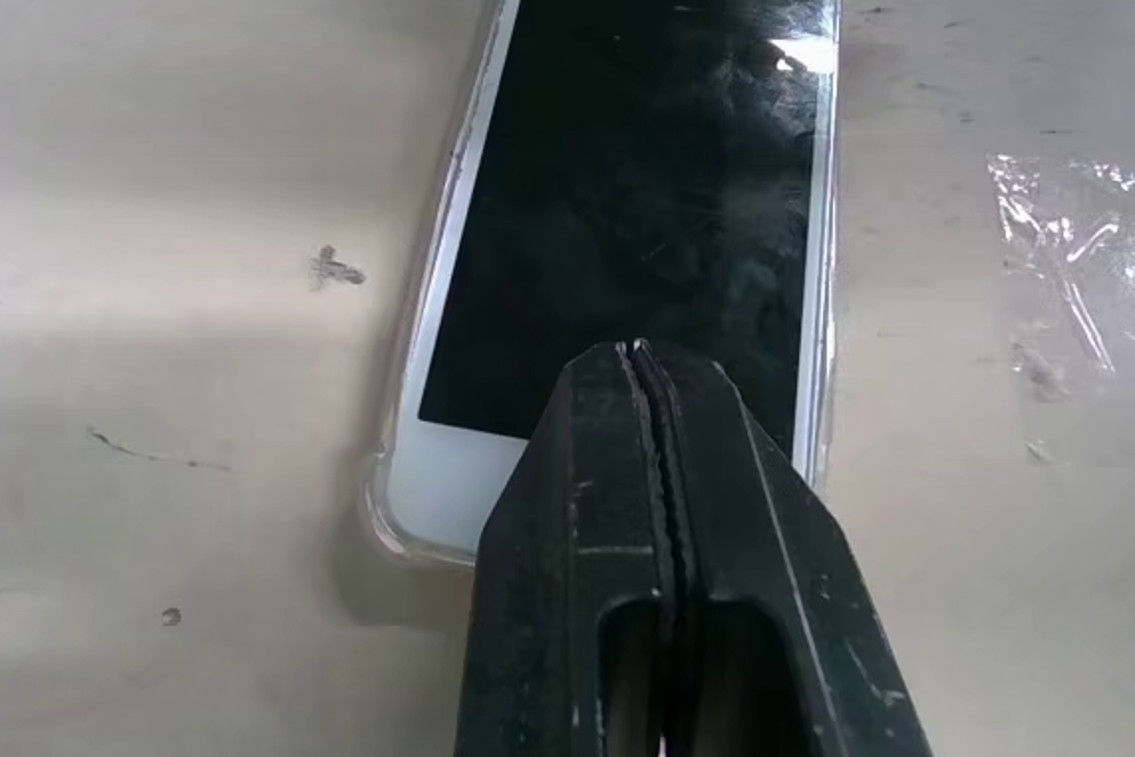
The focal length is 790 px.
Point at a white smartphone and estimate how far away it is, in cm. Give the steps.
Location: (639, 181)
Edges: (442, 207), (831, 256)
Span in pixels = √((831 − 442)² + (256 − 207)²) = 392 px
True span ≈ 5.8 cm
Depth = focal length × true span / span in pixels = 790 × 5.8 / 392 = 11.7 cm
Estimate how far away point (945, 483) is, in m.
0.11
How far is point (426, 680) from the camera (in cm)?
9.5
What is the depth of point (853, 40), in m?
0.14
